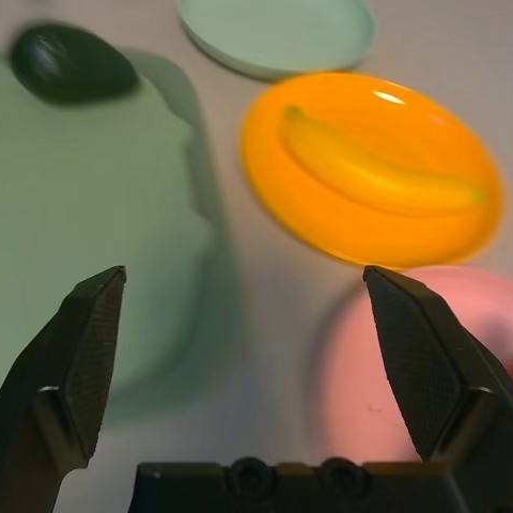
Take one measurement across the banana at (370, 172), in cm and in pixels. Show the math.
Real size ≈ 13.6 cm
Edge pixels: (282, 134), (457, 211)
Size in pixels = √((457 - 282)² + (211 - 134)²) = 191 px
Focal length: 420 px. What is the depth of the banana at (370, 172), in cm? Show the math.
Distance from the camera = focal length × real size / size in pixels = 420 × 13.6 / 191 = 29.9 cm
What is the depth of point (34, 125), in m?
0.326
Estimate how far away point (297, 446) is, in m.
0.221
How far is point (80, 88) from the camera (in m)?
0.317
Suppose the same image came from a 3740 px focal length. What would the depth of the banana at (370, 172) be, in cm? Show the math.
Distance from the camera = focal length × real size / size in pixels = 3740 × 13.6 / 191 = 266.3 cm
